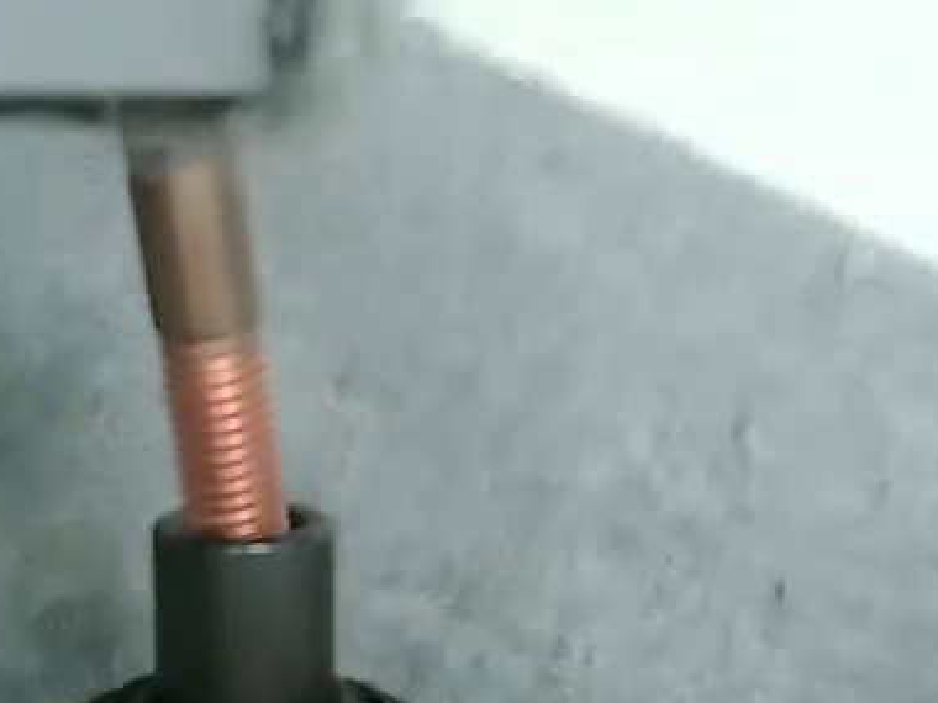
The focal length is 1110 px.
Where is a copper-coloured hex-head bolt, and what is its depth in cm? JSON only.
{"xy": [191, 218], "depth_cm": 10.3}
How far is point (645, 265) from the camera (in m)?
0.378
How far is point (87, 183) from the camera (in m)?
0.360
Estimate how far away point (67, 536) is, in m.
0.253
